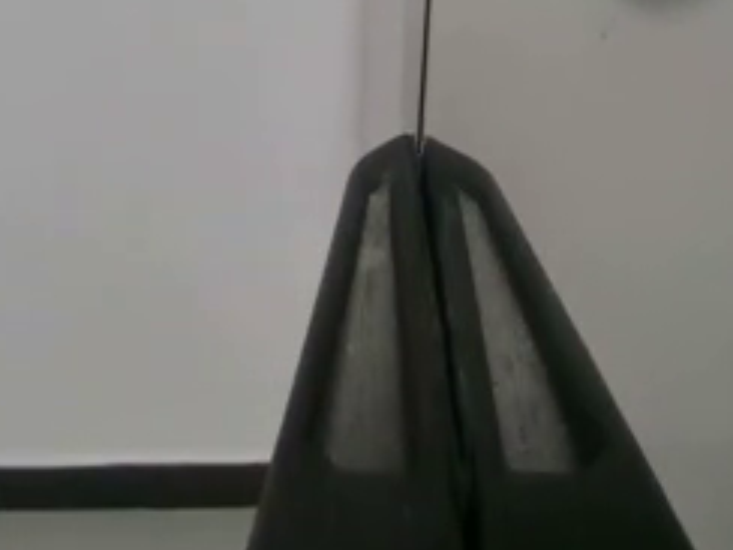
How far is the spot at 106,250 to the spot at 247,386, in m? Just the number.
0.227
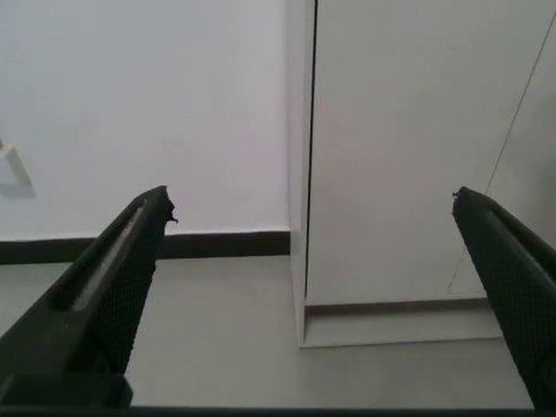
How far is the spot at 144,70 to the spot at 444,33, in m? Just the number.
0.523
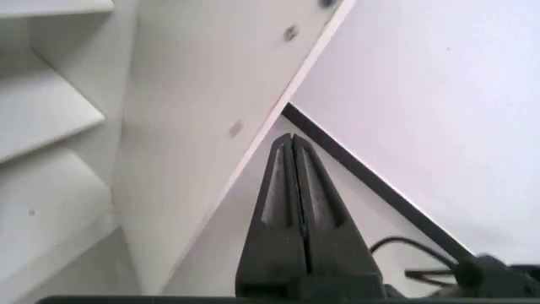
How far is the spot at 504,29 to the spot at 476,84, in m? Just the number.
0.105
